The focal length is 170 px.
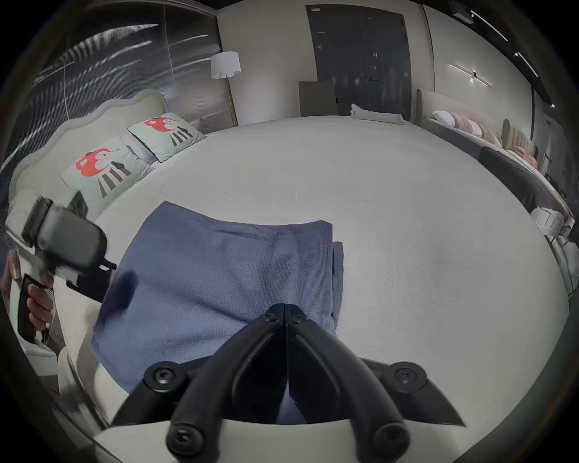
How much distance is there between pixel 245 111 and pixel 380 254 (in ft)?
9.50

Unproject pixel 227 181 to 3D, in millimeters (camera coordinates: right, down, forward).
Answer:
(-122, -100, 315)

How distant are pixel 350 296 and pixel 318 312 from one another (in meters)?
0.03

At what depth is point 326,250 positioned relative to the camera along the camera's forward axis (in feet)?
0.48

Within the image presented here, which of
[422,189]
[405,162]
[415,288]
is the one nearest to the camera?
[415,288]

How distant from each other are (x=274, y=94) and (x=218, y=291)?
2.81 meters

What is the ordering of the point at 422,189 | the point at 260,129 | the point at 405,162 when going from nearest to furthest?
the point at 422,189 → the point at 405,162 → the point at 260,129

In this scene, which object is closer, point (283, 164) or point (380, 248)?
point (380, 248)

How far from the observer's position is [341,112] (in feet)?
6.92

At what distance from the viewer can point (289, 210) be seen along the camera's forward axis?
21.8 cm

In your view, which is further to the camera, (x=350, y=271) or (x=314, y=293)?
(x=350, y=271)

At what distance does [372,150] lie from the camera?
0.36m

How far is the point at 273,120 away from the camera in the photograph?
99.4cm

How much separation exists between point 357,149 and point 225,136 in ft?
2.51

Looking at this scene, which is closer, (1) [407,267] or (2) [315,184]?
(1) [407,267]

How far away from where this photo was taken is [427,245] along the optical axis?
147 mm

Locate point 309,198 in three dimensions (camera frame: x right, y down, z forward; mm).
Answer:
(27, -47, 233)

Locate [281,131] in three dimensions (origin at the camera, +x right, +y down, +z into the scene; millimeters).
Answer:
(-33, -420, 635)

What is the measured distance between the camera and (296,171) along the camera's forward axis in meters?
0.30

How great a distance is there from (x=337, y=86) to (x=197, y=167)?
8.385ft

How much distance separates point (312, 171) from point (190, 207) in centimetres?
22.6

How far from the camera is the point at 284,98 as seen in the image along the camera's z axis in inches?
80.22

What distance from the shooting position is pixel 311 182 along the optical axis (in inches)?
10.42
